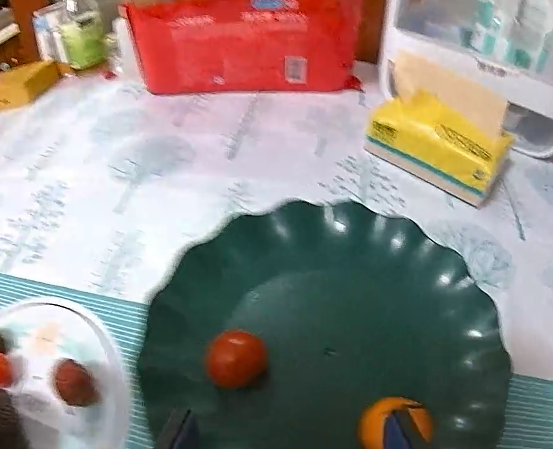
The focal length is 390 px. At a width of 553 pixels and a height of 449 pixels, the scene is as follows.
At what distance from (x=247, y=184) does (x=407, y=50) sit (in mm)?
230

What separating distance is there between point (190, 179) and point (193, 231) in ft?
0.24

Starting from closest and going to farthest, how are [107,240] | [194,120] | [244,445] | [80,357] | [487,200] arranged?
[244,445], [80,357], [107,240], [487,200], [194,120]

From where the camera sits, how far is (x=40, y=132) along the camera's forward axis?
48.3cm

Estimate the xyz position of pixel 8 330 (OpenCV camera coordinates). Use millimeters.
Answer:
(-224, 74, 258)

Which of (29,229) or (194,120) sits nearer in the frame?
(29,229)

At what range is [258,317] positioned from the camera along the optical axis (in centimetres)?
25.6

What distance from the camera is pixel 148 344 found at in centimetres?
22.5

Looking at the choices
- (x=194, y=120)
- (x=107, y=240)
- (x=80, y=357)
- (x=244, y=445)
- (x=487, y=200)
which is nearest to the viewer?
(x=244, y=445)

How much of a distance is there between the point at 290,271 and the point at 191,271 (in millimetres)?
72

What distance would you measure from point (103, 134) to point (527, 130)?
52.3 cm

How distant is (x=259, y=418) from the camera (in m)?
0.21

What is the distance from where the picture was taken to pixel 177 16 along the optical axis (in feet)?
1.35

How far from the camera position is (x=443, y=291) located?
255 mm

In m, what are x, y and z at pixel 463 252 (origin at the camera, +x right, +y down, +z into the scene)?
(0.158, 0.018, 0.303)

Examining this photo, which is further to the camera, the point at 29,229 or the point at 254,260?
the point at 29,229

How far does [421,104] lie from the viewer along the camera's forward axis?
1.134ft

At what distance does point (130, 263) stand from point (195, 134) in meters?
0.19

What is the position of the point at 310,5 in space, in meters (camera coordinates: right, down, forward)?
(0.035, -0.258, 0.399)

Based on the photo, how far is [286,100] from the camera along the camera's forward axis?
0.48 m

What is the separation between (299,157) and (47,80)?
53.5 cm

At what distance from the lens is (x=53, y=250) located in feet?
1.04

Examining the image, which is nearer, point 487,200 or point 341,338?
point 341,338
